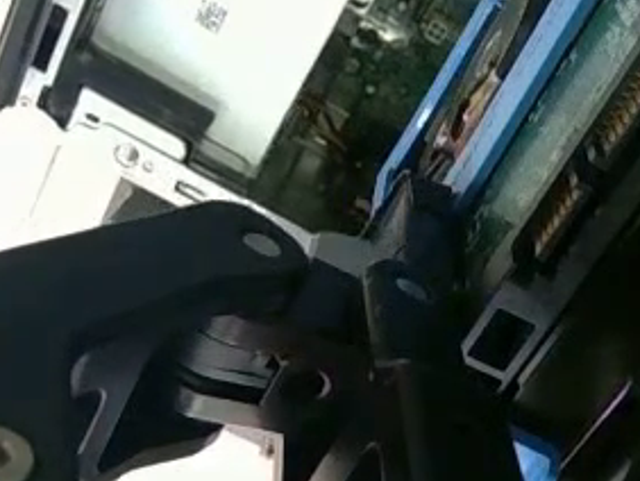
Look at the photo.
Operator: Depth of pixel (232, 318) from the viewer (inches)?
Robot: approx. 4.2 in
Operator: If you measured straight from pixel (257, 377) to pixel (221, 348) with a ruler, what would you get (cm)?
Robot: approx. 0.6 cm
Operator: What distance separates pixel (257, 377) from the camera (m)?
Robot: approx. 0.109 m
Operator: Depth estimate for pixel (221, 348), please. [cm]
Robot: approx. 10.8 cm
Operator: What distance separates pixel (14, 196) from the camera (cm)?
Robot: approx. 57.9 cm
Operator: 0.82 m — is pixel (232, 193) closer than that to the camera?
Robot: yes
